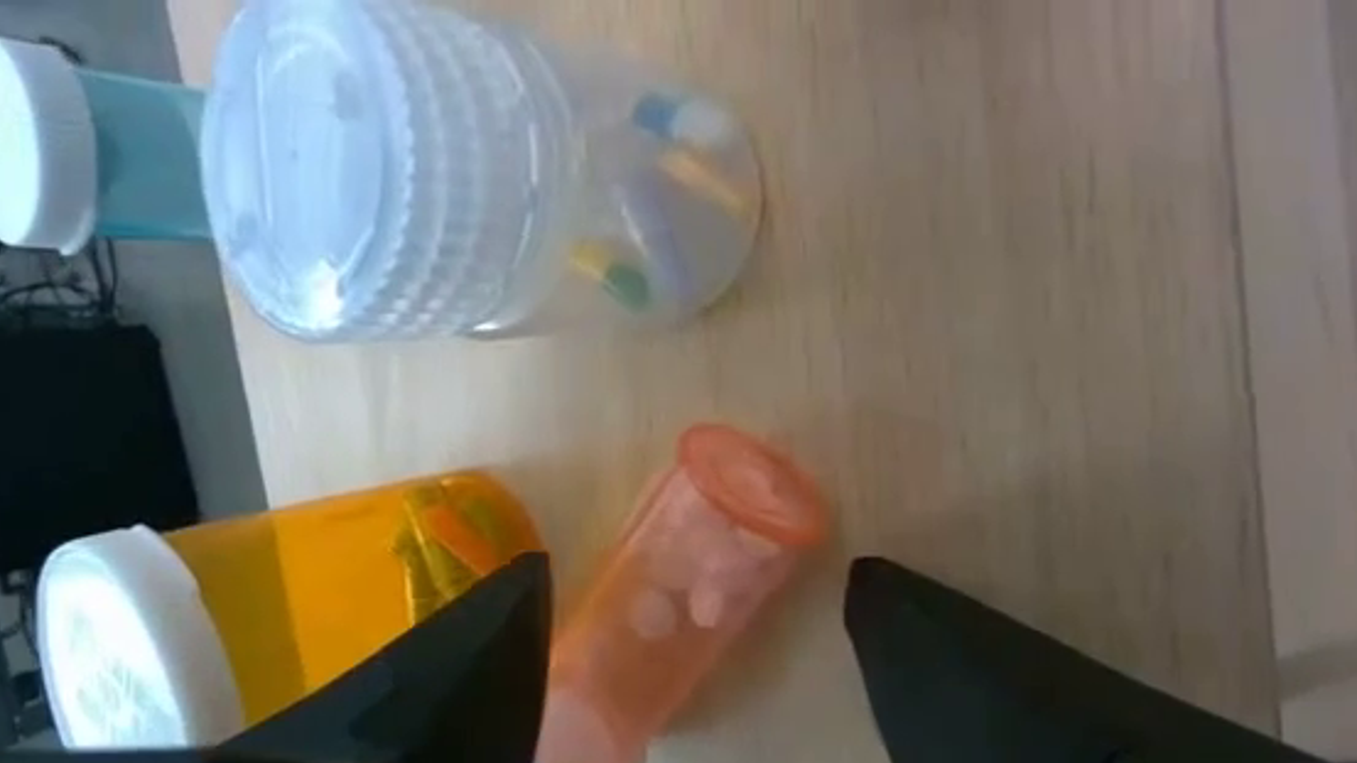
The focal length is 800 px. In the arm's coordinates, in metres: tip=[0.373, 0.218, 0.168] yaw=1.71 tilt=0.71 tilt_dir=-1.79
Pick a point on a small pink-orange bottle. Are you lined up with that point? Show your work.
Small pink-orange bottle: at (678, 602)
Spot straight below the gripper: (708, 587)
Error right in the picture ~ -0.002 m
Error up in the picture ~ -0.002 m
Picture right, in the arm's axes = (cos(yaw), sin(yaw)) = (cos(1.71), sin(1.71)) = (-0.139, 0.990)
Picture up, in the arm's axes = (-sin(yaw), cos(yaw)) = (-0.990, -0.139)
Move = error right * picture right + error up * picture up = -0.002 * (-0.139, 0.990) + (-0.002) * (-0.990, -0.139) = (0.002, -0.002) m
New position = tip + move = (0.373, 0.218) + (0.002, -0.002) = (0.375, 0.216) m
Distance to move = sqrt(0.002**2 + (-0.002)**2) = 0.003 m
Lined up (within 0.02 m)? 0.003 < 0.02, so yes
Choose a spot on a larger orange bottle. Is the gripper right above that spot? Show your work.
Larger orange bottle: at (298, 612)
Spot straight below the gripper: (708, 587)
Error right in the picture ~ -0.047 m
Error up in the picture ~ -0.005 m
Picture right, in the arm's axes = (cos(yaw), sin(yaw)) = (cos(1.71), sin(1.71)) = (-0.139, 0.990)
Picture up, in the arm's axes = (-sin(yaw), cos(yaw)) = (-0.990, -0.139)
Move = error right * picture right + error up * picture up = -0.047 * (-0.139, 0.990) + (-0.005) * (-0.990, -0.139) = (0.011, -0.046) m
New position = tip + move = (0.373, 0.218) + (0.011, -0.046) = (0.384, 0.172) m
Distance to move = sqrt(0.011**2 + (-0.046)**2) = 0.047 m
Lined up (within 0.02 m)? 0.047 >= 0.02, so no
